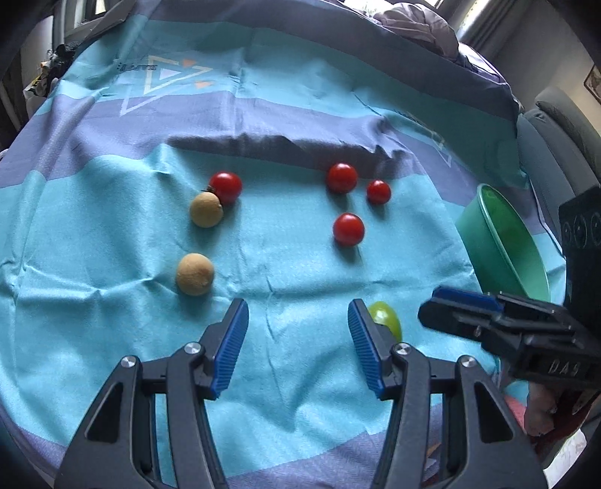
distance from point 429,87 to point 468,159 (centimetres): 23.8
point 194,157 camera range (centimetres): 17.7
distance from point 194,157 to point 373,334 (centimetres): 19.1
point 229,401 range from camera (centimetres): 11.2
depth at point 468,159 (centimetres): 50.9
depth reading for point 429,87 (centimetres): 46.0
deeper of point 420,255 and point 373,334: point 420,255
